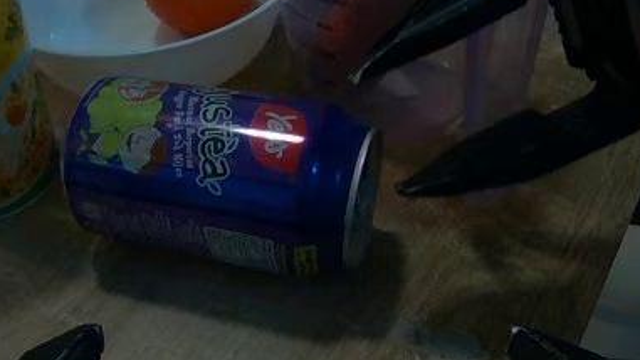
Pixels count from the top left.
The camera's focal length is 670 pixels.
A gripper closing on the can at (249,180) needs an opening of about 62 millimeters.
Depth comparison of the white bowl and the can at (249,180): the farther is the white bowl.
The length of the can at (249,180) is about 119 millimeters.
